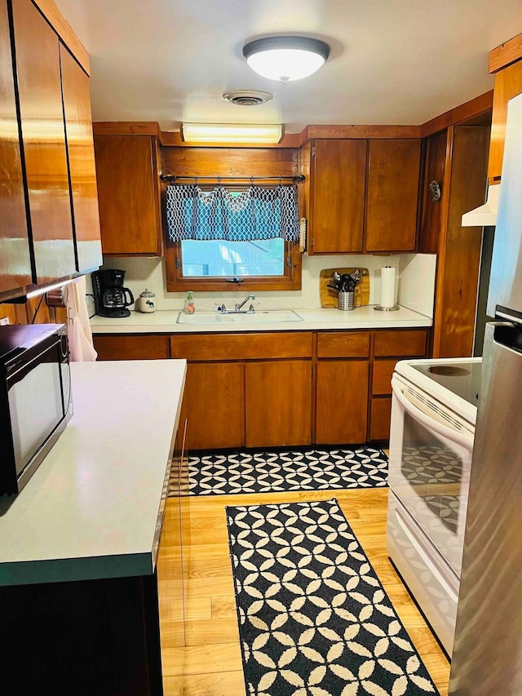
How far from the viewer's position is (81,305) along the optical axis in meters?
2.39

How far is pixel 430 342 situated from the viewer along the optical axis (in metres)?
3.27

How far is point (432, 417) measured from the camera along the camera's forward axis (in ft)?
5.61

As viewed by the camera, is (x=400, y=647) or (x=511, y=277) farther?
(x=400, y=647)

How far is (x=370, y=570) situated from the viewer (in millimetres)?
2180

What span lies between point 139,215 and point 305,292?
135 cm

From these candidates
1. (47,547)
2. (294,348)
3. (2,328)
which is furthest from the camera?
(294,348)

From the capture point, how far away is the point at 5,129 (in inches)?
39.8

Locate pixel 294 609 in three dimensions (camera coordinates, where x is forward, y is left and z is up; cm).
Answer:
(196, -14, -105)

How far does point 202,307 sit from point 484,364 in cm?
265

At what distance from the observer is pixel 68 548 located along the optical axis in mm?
883

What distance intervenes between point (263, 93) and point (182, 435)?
1692mm

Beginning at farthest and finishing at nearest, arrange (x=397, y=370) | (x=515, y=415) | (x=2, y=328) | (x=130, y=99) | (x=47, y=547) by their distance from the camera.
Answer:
(x=130, y=99) > (x=397, y=370) > (x=2, y=328) > (x=515, y=415) > (x=47, y=547)

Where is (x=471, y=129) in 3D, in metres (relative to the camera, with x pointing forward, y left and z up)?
(2.85, -1.24, 1.28)

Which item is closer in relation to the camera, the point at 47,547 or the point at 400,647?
the point at 47,547

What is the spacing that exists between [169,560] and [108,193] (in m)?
2.55

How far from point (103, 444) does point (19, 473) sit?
0.31 m

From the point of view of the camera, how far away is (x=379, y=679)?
165 centimetres

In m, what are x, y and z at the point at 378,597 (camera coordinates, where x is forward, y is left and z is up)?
(2.02, -0.49, -1.04)

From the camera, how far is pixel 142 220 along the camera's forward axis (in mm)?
3186

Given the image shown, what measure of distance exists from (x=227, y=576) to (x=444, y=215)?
239 centimetres

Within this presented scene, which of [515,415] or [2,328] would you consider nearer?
[515,415]

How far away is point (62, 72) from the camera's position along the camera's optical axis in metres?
1.51
